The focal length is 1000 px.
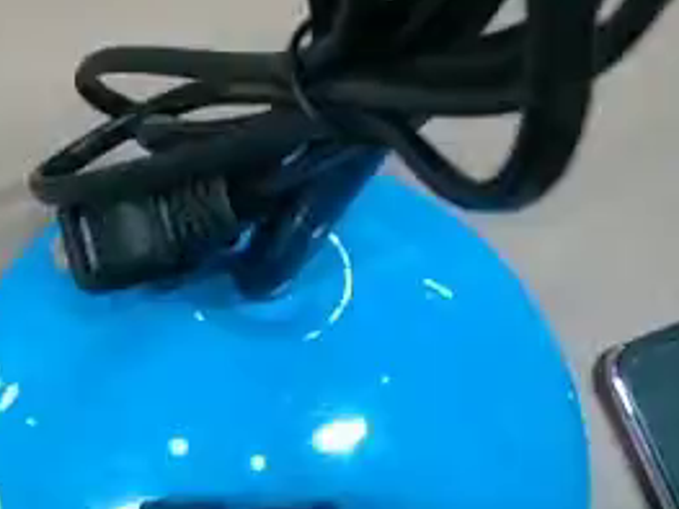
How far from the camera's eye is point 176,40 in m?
0.244

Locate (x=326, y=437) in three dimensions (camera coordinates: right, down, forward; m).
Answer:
(-0.003, 0.038, 0.209)

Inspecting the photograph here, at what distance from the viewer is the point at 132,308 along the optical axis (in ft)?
0.664

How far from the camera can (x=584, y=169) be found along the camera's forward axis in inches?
10.31

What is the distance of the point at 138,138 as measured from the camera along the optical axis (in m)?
0.177

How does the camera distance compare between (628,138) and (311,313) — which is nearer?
(311,313)

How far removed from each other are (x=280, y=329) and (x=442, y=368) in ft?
0.125

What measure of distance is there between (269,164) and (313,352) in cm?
7.0

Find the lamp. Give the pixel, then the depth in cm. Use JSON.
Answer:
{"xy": [267, 417], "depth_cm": 20.6}

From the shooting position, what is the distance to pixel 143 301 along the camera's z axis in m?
0.203

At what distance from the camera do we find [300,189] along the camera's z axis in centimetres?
15.8

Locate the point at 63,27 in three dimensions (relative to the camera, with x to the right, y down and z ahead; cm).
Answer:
(-6.6, -5.5, 23.7)

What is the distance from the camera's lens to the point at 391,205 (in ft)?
0.751

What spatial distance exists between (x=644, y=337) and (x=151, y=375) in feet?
0.392

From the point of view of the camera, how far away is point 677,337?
0.246 meters

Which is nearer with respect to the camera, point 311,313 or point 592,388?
point 311,313

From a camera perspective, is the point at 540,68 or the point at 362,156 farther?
the point at 362,156

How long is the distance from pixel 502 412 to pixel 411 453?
23mm
